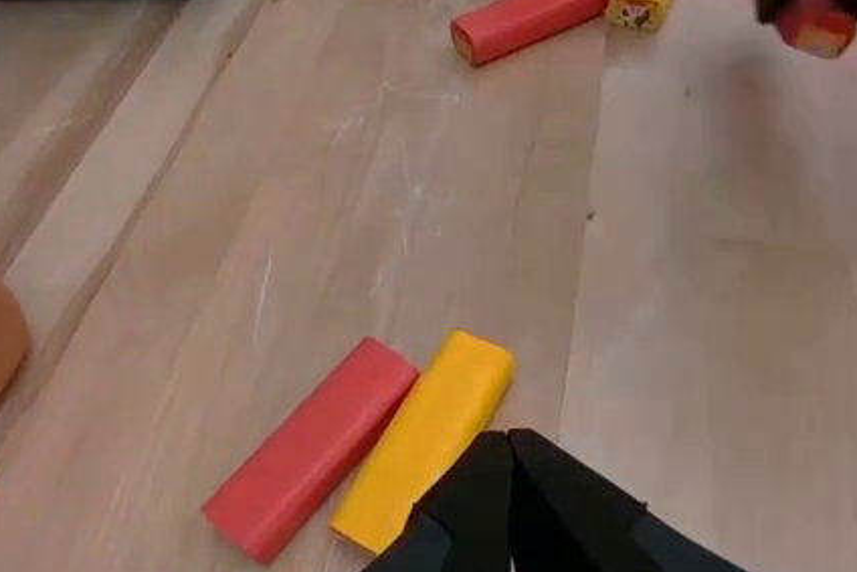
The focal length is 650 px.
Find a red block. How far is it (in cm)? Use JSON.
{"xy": [286, 478], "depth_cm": 19.5}
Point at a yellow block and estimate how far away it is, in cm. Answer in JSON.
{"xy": [447, 407], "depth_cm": 20.0}
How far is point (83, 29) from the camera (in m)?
0.367
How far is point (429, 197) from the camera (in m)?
0.269
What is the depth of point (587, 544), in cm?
6.7
